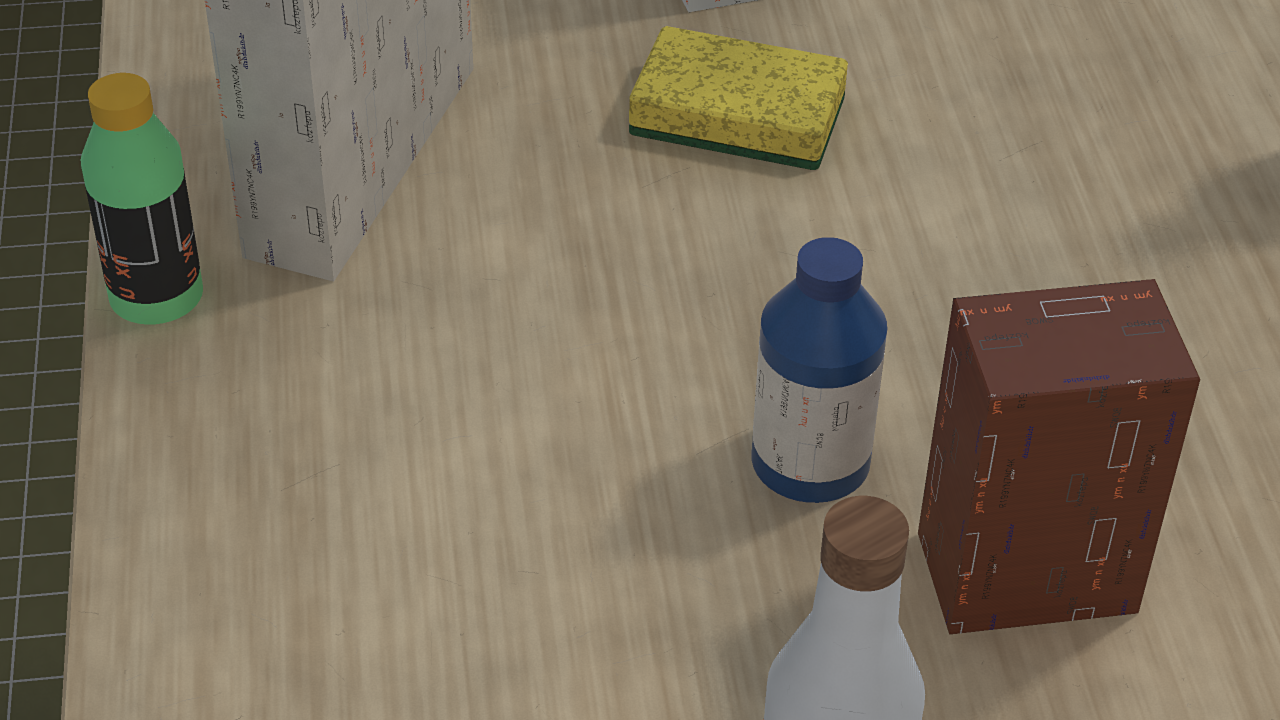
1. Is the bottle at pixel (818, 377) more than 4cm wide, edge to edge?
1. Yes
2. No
1
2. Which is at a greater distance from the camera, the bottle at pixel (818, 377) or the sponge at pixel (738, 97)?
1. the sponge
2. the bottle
1
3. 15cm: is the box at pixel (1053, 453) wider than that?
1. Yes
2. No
2
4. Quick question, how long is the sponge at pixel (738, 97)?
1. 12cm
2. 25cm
1
